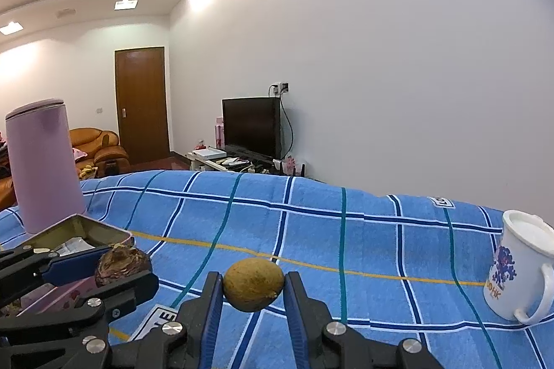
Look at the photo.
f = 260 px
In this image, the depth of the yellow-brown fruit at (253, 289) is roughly 10.9 cm.
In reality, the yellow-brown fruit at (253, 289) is 2.8 cm wide.
